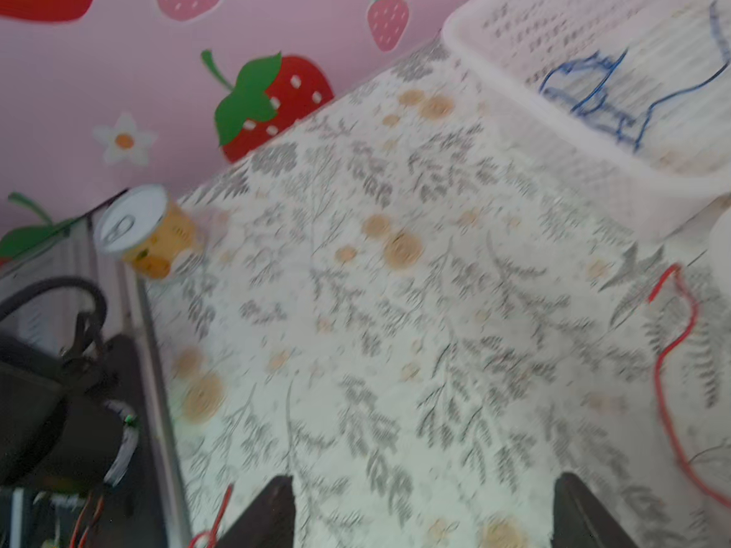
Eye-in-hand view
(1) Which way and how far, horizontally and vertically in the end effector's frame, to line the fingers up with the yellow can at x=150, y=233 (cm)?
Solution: 25.2 centimetres left; 5.9 centimetres down
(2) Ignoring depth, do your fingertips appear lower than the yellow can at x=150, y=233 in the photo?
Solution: yes
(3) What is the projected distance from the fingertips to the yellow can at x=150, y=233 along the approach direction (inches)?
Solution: roughly 11.3 inches
